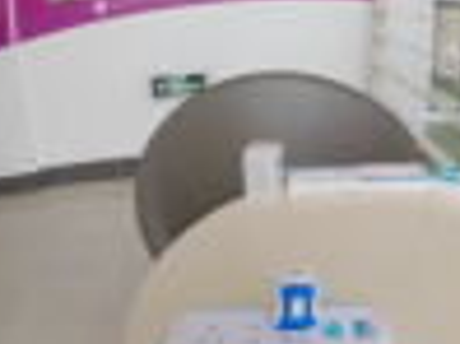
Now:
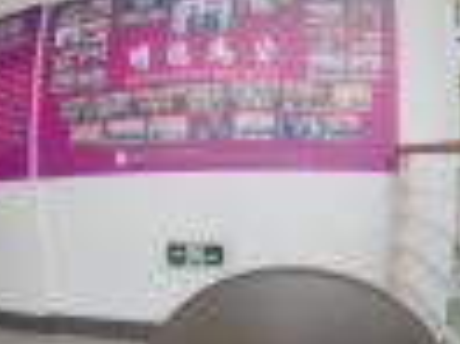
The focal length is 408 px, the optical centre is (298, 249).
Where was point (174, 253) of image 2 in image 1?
[157, 86]
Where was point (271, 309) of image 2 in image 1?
[256, 109]
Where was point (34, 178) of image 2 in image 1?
[15, 44]
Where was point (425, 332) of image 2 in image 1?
[399, 128]
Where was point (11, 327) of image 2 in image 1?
[5, 193]
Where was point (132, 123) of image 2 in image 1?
out of view
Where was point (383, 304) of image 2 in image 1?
[359, 103]
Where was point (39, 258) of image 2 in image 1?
[25, 117]
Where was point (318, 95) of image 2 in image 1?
out of view
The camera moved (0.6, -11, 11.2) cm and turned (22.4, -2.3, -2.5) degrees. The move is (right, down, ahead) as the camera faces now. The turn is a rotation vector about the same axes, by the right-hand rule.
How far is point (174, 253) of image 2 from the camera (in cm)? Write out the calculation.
In image 1: (157, 86)
Lens distortion: too large to triangulate
Depth ≈ 233.2 cm
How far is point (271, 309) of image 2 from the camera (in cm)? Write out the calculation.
In image 1: (256, 109)
Lens distortion: too large to triangulate
Depth ≈ 110.7 cm
